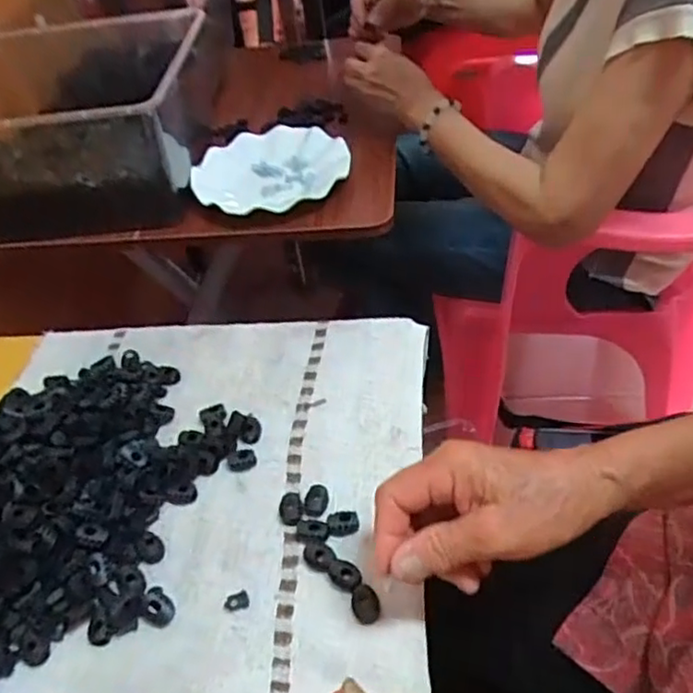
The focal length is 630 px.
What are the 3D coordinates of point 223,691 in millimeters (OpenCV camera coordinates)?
(-72, 203, 372)

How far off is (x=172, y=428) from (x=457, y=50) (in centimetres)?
96.3

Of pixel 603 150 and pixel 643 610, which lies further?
pixel 603 150

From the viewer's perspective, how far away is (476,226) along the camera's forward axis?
0.84 meters

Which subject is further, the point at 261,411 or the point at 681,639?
the point at 261,411

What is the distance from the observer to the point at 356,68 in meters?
0.76

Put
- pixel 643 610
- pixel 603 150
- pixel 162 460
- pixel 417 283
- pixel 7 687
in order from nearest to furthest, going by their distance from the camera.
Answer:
pixel 7 687 < pixel 643 610 < pixel 162 460 < pixel 603 150 < pixel 417 283

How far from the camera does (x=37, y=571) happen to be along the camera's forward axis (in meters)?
0.42

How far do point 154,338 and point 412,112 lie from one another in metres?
0.40

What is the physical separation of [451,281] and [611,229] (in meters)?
0.27

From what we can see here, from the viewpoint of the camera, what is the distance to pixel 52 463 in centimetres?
45.0

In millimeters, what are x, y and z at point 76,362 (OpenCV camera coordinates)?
(-252, 15, 593)

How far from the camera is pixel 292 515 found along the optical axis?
0.45 metres

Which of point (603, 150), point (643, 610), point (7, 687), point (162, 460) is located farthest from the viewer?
point (603, 150)

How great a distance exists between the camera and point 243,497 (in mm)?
475

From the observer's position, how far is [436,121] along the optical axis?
0.72 m

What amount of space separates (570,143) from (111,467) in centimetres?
49.6

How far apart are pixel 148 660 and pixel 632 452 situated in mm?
313

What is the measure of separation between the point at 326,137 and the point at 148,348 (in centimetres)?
34.2

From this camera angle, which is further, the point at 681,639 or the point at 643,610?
the point at 643,610

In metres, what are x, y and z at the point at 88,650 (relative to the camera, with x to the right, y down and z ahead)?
(-0.163, 0.192, 0.400)

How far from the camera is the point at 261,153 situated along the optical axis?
30.51 inches

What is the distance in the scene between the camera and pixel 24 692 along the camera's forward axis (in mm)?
387
